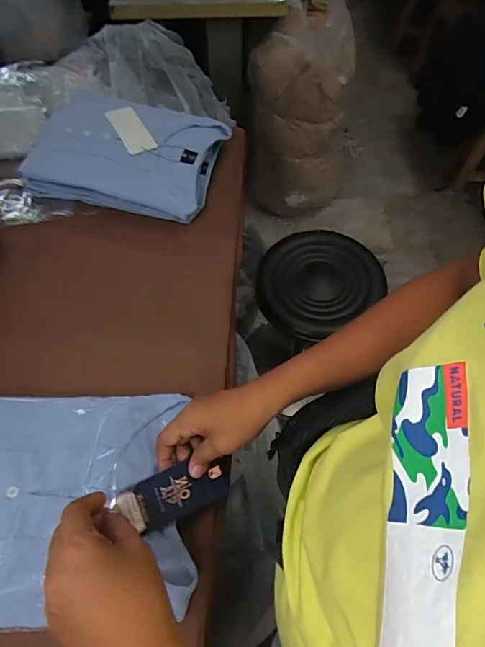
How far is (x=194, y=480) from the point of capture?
1.327 feet

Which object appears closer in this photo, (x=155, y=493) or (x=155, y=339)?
(x=155, y=493)

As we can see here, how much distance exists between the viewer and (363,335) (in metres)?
0.38

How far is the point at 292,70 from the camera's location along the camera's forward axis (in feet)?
4.16

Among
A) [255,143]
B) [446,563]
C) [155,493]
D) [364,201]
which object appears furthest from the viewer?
[364,201]

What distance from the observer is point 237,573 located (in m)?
0.56

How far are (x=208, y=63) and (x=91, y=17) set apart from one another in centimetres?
53.4

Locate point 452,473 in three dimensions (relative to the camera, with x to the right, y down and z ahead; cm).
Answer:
(9.3, 6.7, 18.3)

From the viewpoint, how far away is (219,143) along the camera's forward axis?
0.68 meters

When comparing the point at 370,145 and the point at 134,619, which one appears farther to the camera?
the point at 370,145

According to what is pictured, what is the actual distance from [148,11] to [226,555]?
54.89 inches

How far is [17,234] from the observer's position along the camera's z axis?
1.991 ft

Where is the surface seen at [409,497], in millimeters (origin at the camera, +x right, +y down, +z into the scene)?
(79, 82, 194)

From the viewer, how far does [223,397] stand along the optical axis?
389 mm

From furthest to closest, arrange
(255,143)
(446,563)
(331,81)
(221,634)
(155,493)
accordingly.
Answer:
(255,143), (331,81), (221,634), (155,493), (446,563)

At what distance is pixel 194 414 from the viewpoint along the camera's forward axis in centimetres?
38.4

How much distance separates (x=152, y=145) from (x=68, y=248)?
0.21m

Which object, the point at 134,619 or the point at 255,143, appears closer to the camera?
the point at 134,619

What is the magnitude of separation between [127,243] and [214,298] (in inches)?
6.50

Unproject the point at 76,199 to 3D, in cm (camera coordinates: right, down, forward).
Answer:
(-25.8, -19.3, 63.9)

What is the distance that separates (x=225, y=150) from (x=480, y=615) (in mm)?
682

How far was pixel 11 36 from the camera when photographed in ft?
4.79
